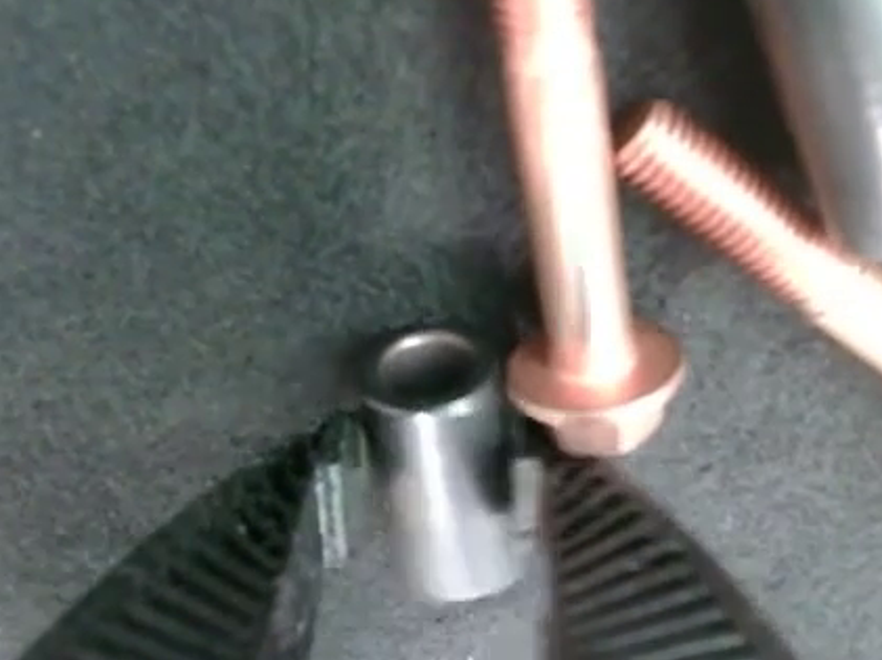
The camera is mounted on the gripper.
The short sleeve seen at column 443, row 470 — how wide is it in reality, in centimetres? about 2 centimetres
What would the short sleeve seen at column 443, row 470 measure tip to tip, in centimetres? about 4 centimetres
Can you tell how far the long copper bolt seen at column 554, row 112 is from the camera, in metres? about 0.10 metres
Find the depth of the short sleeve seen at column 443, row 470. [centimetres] about 12 centimetres
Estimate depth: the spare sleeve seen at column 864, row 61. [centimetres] about 8 centimetres
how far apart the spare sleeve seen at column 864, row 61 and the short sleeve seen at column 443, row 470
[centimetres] about 7 centimetres
